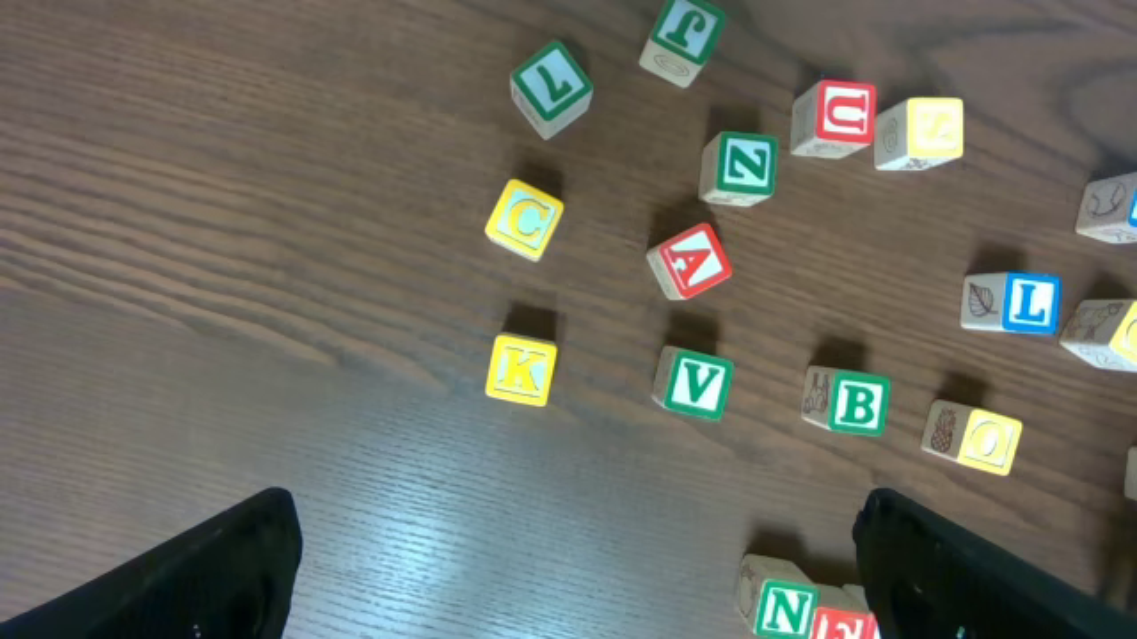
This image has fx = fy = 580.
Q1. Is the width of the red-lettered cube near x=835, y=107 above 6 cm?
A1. no

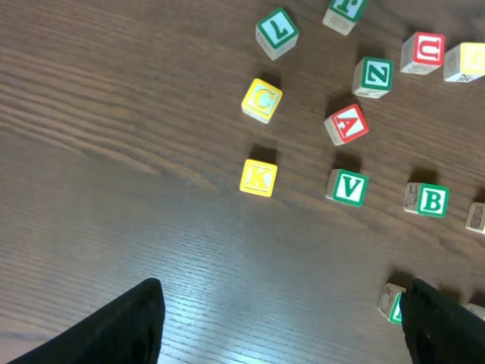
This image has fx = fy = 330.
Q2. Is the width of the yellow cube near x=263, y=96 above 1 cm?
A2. yes

